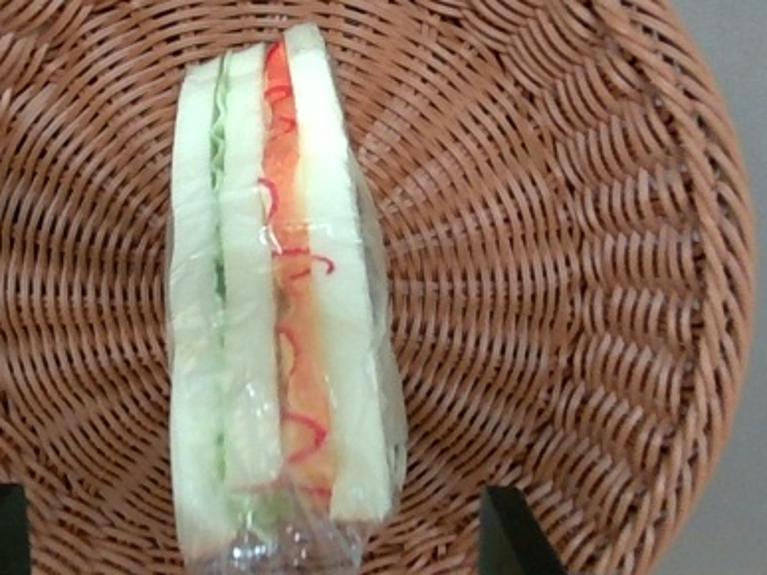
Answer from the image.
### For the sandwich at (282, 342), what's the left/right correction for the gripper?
0.5 centimetres right.

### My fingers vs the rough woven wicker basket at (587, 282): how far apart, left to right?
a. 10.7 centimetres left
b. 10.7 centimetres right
b

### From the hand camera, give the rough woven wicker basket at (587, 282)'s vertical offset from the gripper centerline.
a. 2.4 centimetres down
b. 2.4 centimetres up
b

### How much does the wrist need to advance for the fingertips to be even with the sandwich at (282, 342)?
1.6 centimetres.

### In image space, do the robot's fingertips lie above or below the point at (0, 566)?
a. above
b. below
a

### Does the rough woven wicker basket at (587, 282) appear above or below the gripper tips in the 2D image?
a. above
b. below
a

